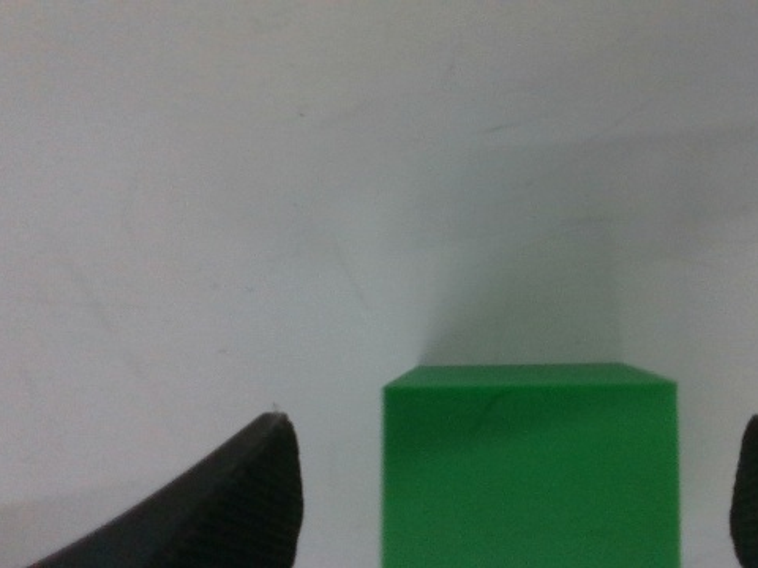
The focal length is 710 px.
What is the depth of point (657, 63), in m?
0.17
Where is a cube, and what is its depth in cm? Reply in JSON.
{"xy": [526, 464], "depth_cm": 11.5}
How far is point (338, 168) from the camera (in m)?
0.17
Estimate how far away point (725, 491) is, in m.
0.16
